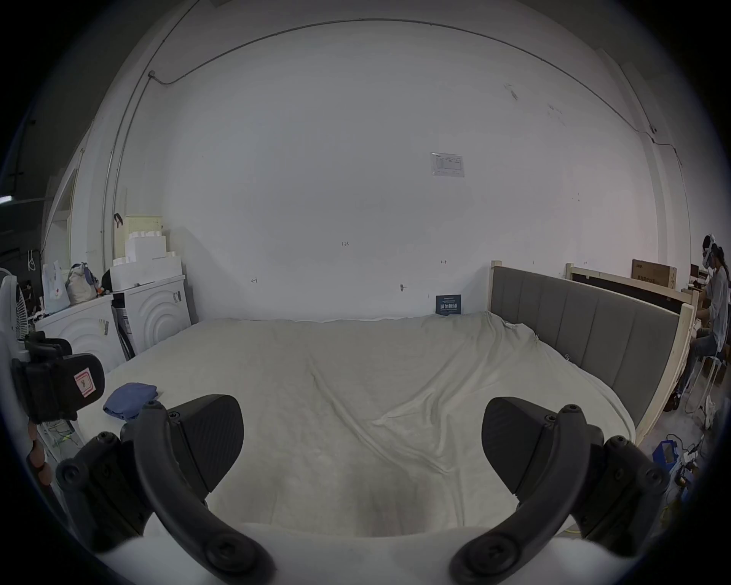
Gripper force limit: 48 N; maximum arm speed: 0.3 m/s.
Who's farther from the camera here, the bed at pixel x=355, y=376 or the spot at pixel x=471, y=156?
The spot at pixel x=471, y=156
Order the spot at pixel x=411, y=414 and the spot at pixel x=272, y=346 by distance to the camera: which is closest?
The spot at pixel x=411, y=414
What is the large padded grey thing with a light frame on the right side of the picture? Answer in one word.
Headboard
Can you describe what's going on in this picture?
A wide fisheye view looks across a bed covered with a pale, wrinkled sheet, with two black gripper parts in the foreground. White appliances stand to the left, and a padded grey headboard is on the right. A person is sitting at the far right edge, and a plain white wall fills the background.
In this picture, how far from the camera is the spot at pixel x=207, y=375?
0.642 metres
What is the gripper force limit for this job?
48 N
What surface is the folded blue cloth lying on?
A bed with a pale sheet
